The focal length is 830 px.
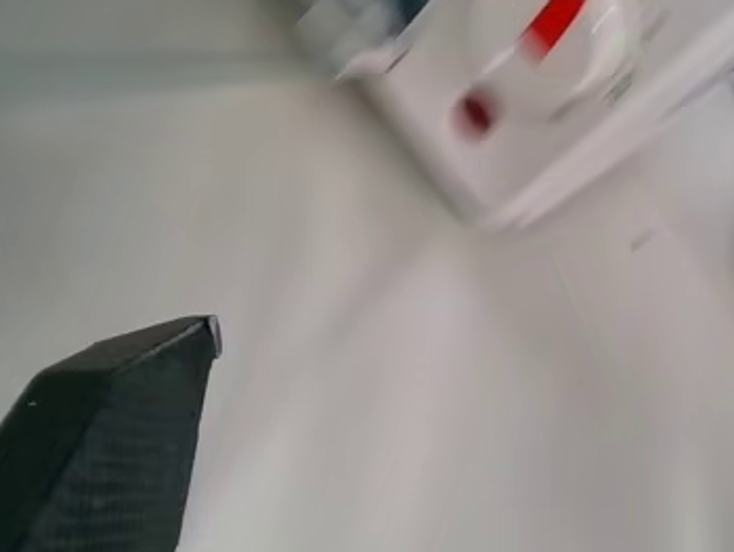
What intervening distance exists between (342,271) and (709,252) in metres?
0.199

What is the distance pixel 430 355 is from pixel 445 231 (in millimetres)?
50

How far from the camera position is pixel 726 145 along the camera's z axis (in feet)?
1.401

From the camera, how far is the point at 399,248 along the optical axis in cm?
25.2

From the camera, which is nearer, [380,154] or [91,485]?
[91,485]

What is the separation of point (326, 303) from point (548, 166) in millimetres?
71

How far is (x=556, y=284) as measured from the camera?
0.924 feet

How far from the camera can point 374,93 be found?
25.2cm

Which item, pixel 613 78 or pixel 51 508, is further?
pixel 613 78

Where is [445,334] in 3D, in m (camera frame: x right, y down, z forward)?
(0.023, 0.017, 0.241)

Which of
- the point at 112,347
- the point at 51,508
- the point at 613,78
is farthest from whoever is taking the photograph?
the point at 613,78

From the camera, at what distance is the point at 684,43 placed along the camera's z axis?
0.633 feet

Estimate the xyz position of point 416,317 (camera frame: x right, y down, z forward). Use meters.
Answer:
(0.015, 0.012, 0.239)

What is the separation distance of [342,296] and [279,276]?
0.019 metres

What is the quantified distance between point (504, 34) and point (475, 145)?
0.107 ft

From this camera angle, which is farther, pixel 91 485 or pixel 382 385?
pixel 382 385

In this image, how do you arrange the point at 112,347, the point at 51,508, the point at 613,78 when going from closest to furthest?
1. the point at 51,508
2. the point at 112,347
3. the point at 613,78

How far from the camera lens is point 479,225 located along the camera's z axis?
0.252m

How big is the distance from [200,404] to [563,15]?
0.145m

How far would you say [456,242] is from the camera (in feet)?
0.873

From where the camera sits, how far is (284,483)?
0.609 feet

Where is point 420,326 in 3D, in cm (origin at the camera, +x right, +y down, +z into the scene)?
(1.6, 1.4, 23.7)

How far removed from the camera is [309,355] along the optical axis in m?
0.212
